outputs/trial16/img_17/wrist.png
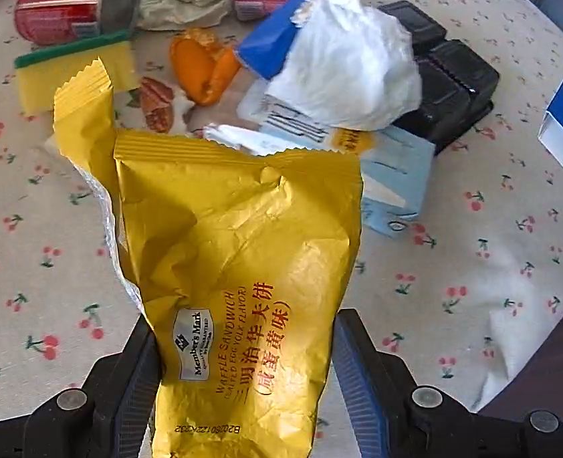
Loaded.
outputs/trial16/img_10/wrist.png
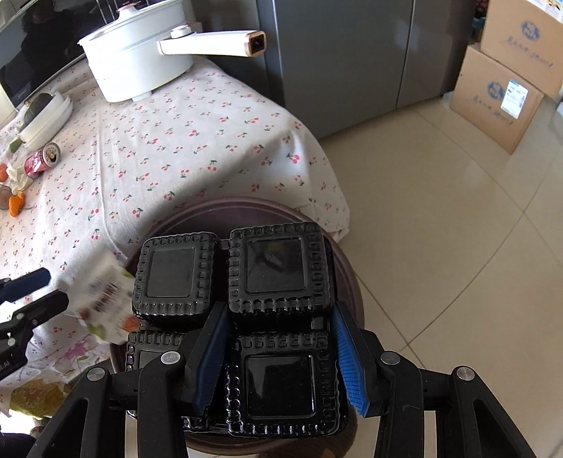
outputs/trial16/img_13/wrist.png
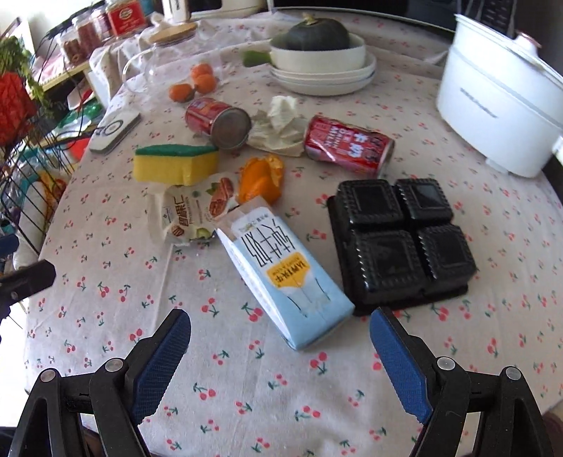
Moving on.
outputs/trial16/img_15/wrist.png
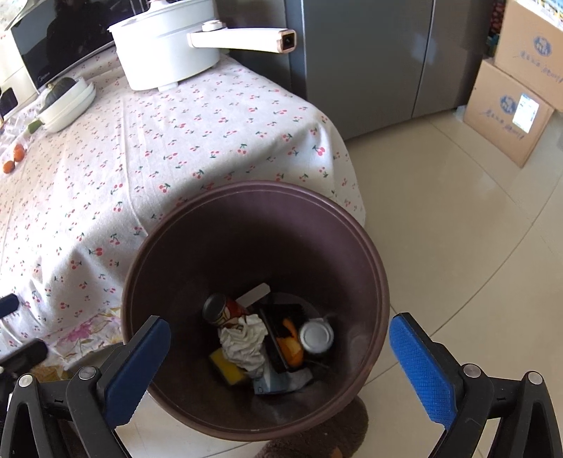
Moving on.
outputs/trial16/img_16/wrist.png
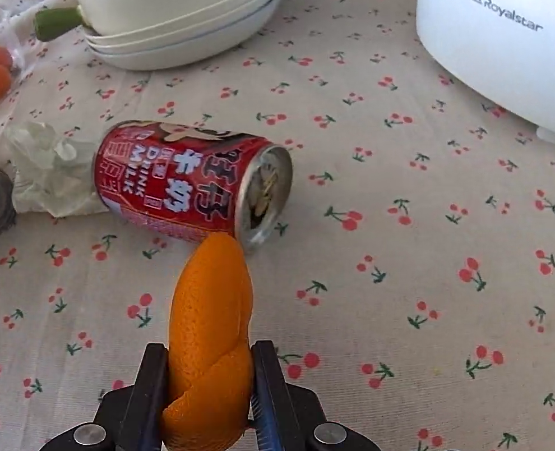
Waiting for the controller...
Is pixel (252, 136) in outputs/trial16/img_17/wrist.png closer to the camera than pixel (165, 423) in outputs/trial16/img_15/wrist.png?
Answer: Yep.
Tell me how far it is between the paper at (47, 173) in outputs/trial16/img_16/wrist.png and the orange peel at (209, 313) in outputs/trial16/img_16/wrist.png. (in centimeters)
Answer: 12.9 cm.
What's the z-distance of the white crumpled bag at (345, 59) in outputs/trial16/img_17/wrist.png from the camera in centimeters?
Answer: 18.2 cm.
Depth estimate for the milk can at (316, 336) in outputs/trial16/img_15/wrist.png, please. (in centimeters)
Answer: 36.8 cm.
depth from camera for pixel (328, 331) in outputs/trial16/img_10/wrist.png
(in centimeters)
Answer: 10.4 cm.
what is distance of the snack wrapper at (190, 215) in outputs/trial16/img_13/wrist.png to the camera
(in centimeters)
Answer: 22.1 cm.
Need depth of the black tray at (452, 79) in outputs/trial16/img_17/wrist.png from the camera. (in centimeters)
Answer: 25.0 cm.
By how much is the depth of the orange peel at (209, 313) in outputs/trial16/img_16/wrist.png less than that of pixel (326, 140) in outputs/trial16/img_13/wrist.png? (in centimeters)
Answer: 11.8 cm.
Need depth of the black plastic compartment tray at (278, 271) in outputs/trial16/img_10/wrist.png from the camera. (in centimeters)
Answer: 11.4 cm.
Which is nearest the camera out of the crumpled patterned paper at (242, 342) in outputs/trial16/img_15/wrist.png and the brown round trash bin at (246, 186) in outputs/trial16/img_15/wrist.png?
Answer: The brown round trash bin.
